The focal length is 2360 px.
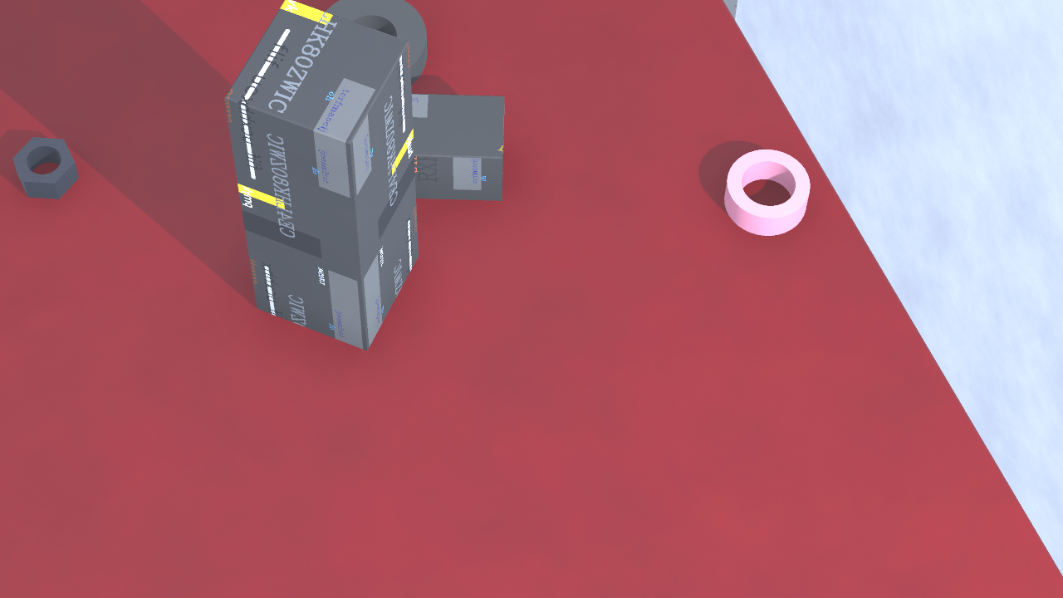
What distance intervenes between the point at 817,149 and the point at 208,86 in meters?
0.554

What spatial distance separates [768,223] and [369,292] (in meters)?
0.245

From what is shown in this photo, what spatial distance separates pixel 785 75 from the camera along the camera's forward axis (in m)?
1.827

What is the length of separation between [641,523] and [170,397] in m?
0.276

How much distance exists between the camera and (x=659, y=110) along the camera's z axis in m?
1.447

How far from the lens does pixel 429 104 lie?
1.391 m

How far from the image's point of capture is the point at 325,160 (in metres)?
1.202

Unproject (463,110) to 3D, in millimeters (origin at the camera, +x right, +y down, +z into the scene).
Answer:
(-40, -111, 1389)

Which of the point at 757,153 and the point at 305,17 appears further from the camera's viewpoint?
the point at 757,153

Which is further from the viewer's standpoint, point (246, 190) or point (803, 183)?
point (803, 183)

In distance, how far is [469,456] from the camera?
1321mm

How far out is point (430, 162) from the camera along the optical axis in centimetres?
137.7

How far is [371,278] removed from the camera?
130.7 centimetres

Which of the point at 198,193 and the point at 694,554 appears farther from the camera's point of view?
the point at 198,193

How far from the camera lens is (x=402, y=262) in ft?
4.455

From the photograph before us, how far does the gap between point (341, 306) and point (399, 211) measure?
6.3 centimetres

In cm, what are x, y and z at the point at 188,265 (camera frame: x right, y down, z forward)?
(-20.1, -2.0, 138.3)
